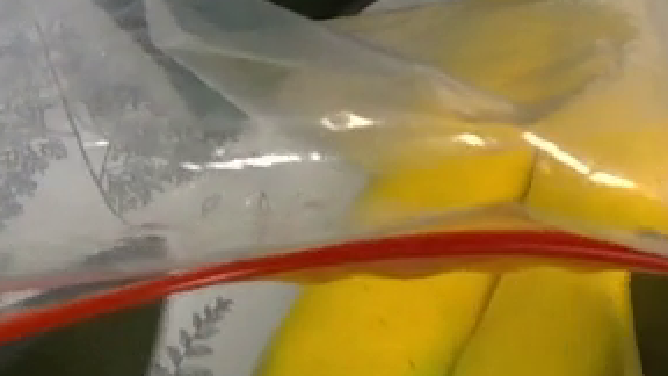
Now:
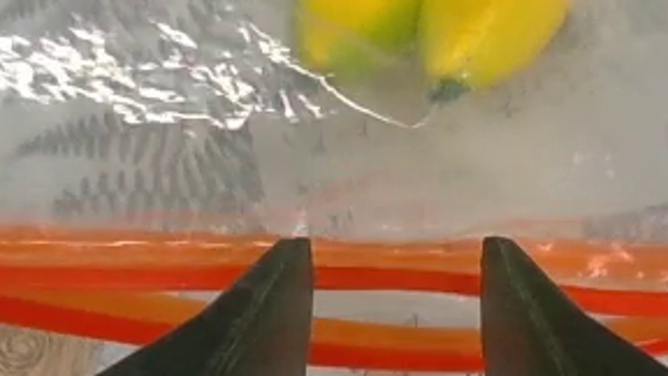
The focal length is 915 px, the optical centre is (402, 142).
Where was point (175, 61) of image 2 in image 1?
out of view
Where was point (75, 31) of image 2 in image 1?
out of view
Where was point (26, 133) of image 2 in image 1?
out of view
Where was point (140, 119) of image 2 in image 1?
out of view
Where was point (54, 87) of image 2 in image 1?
out of view
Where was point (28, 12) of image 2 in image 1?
out of view
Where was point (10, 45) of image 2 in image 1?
out of view
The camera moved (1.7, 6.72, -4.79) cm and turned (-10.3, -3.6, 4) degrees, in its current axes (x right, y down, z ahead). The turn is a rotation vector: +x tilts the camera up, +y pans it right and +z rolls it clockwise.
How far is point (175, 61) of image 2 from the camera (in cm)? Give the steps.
In image 1: out of view, so can't triangulate
Estimated depth: about 26.7 cm
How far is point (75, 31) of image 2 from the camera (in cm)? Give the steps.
In image 1: out of view, so can't triangulate
Estimated depth: about 27.3 cm
